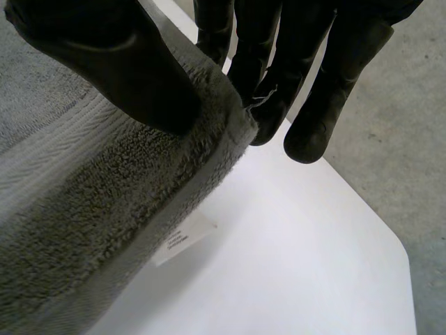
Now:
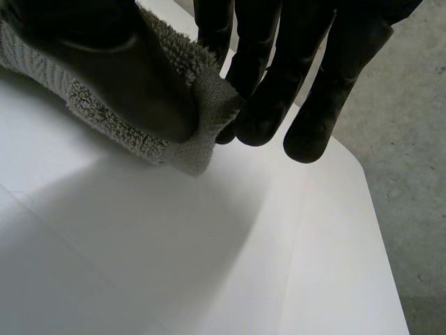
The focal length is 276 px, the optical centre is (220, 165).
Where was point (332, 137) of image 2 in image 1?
[381, 221]
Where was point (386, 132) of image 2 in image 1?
[437, 227]
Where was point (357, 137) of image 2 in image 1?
[407, 225]
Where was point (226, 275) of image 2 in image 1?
out of view
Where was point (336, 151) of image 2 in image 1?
[383, 242]
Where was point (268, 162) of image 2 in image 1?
[323, 287]
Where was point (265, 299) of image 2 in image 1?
out of view
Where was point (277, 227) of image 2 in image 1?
out of view
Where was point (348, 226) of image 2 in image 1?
out of view
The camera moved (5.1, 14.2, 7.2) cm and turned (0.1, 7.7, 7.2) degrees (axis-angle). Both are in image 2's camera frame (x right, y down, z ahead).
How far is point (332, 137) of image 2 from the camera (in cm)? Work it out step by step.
Match in image 1: (381, 221)
Lens distortion: small
Corrected for the turn = (381, 221) rotated by (-0.1, -7.7, -7.2) degrees = (340, 201)
Parallax in y = 201 - 137 = 64 px
Pixels from centre = 201 - 165 = 36 px
Depth = (focal length × move down - pixels from centre × move ahead) / parallax = (276 × 14.2 - 36 × 7.2) / 64 = (3919.2 - 259.2) / 64 = 3660 / 64 = 57.2 cm
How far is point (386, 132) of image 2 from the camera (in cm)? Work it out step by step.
Match in image 1: (437, 227)
Lens distortion: small
Corrected for the turn = (437, 227) rotated by (-0.1, -7.7, -7.2) degrees = (388, 199)
Parallax in y = 199 - 132 = 67 px
Pixels from centre = 199 - 165 = 34 px
Depth = (focal length × move down - pixels from centre × move ahead) / parallax = (276 × 14.2 - 34 × 7.2) / 67 = (3919.2 - 244.8) / 67 = 3674.4 / 67 = 54.8 cm
